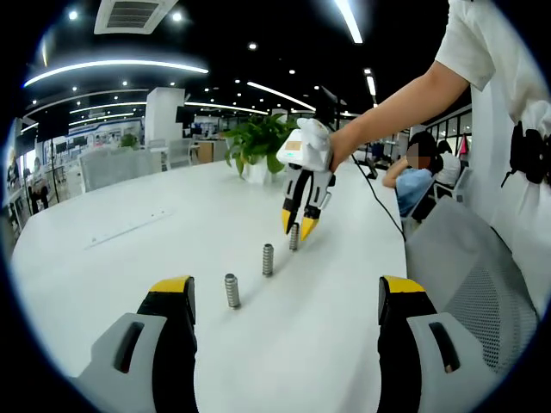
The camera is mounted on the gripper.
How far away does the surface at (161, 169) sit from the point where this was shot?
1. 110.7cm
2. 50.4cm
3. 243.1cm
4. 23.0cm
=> 3.
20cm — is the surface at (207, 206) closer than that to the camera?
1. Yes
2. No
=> 2.
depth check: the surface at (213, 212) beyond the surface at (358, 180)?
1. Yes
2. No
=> 2.
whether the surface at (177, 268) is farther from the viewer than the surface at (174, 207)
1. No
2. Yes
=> 1.
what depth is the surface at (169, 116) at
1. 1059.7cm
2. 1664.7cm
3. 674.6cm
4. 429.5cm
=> 4.
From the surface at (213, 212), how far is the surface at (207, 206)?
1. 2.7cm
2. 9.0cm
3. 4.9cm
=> 3.
